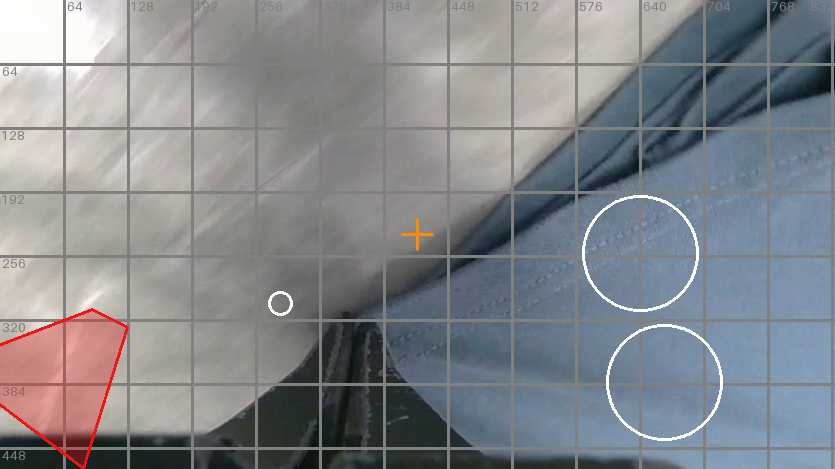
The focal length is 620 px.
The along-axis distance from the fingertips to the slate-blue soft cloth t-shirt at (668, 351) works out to 1.0cm.
